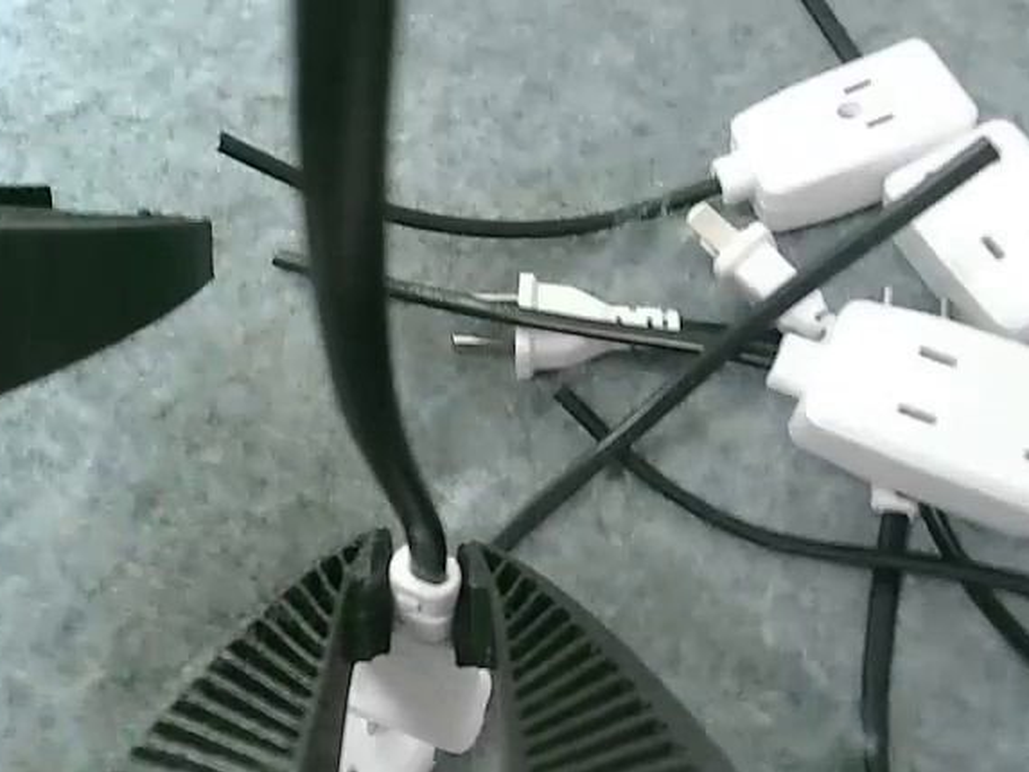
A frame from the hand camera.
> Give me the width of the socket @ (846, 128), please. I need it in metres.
The width of the socket @ (846, 128) is 0.034 m.
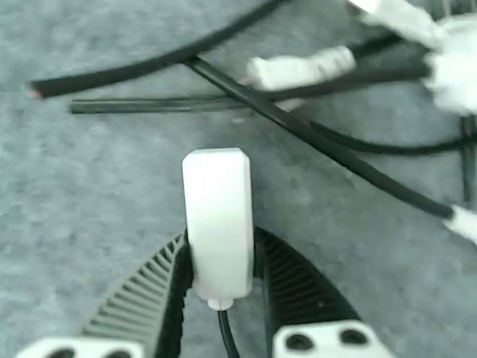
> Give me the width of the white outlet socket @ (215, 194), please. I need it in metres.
The width of the white outlet socket @ (215, 194) is 0.022 m.
